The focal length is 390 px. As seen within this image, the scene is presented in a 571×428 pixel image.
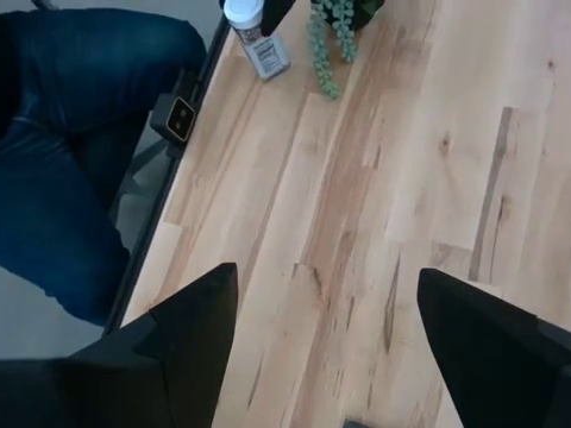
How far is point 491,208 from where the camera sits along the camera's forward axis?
392 millimetres

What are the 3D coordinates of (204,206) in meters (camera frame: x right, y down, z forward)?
(-0.100, -0.009, 0.477)

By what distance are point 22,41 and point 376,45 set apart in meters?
0.721

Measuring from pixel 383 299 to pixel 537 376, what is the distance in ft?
1.133

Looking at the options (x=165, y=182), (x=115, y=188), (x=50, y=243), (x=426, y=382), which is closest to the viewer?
(x=426, y=382)

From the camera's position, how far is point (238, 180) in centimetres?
47.4

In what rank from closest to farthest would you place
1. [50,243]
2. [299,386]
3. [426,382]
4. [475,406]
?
[475,406]
[426,382]
[299,386]
[50,243]

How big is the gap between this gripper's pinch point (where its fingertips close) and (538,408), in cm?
5.6

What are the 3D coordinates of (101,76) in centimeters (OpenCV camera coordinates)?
(-38.4, -28.7, 81.2)

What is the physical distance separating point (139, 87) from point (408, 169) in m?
0.665

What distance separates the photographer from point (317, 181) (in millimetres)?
448

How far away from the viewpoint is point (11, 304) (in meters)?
1.347

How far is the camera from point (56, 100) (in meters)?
0.806

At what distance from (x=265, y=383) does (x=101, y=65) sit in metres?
0.725

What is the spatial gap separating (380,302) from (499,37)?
332 millimetres

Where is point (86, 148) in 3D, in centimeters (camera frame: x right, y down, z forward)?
(-45.6, -15.1, 89.1)

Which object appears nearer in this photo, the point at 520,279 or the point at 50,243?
the point at 520,279

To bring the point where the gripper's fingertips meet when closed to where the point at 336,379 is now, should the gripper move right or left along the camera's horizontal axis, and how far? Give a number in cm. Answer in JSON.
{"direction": "right", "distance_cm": 3.8}

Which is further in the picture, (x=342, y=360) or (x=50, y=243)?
(x=50, y=243)

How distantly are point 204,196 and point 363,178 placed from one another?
0.640ft

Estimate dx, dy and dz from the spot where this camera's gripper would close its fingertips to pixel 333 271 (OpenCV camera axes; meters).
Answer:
(0.039, 0.043, 0.308)

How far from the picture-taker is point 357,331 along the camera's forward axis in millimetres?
395

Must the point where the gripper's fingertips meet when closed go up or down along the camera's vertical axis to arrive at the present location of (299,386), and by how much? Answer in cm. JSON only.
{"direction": "down", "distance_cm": 15.9}

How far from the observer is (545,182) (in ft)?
1.262

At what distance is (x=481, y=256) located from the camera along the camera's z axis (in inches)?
15.08

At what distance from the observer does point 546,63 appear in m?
0.414

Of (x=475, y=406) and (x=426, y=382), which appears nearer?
(x=475, y=406)
